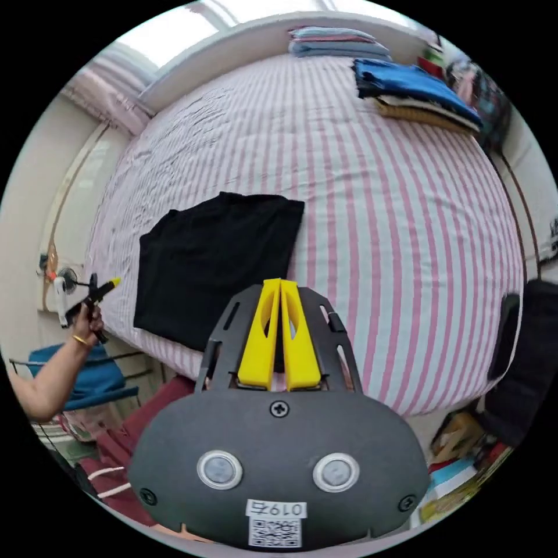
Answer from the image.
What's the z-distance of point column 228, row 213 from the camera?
approx. 34.7 cm
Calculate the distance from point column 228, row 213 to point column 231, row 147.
approx. 27.4 cm
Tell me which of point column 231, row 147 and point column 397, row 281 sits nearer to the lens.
point column 397, row 281
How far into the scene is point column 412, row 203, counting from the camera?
approx. 23.4 cm
